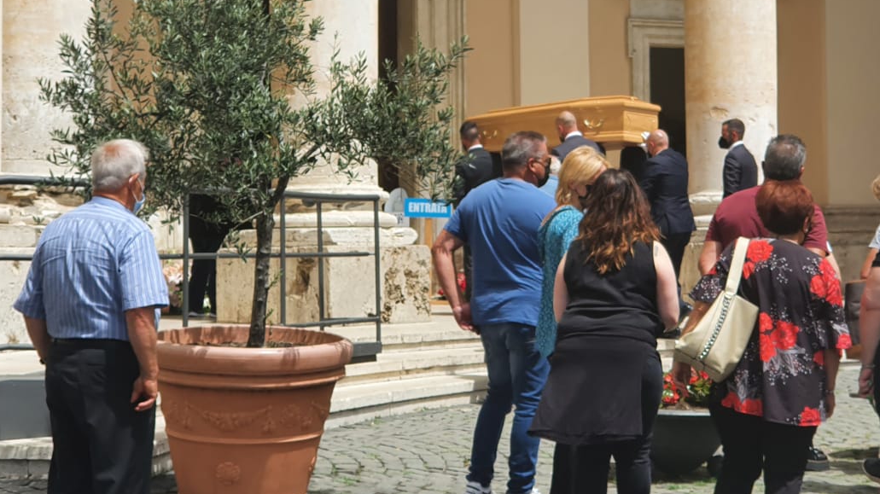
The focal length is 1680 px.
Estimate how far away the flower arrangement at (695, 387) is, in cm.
766.0
